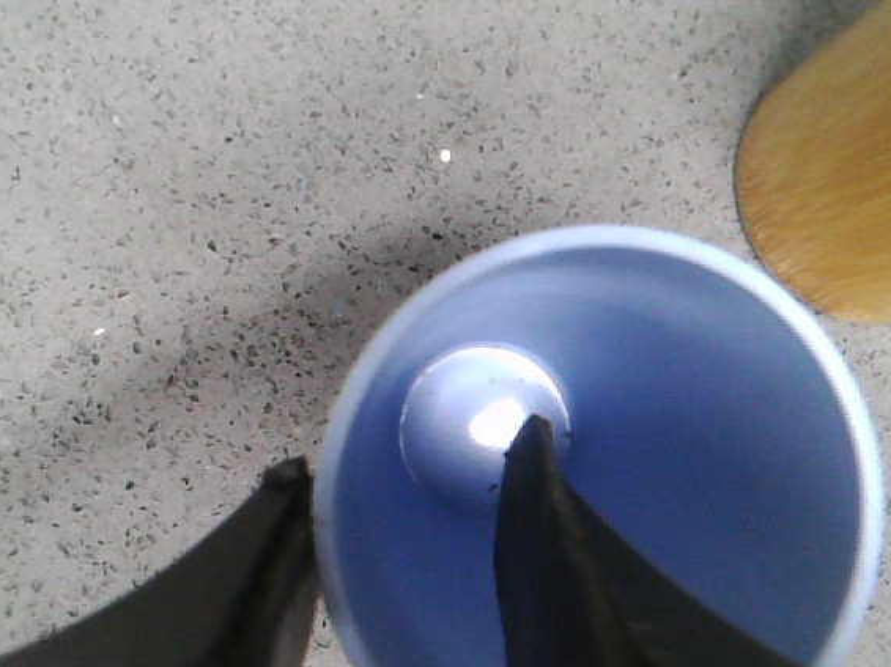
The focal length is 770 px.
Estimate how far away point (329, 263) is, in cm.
21.0
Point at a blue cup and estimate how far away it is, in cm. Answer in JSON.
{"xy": [702, 405], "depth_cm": 14.0}
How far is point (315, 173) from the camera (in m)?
0.212
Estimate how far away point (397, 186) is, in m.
0.213
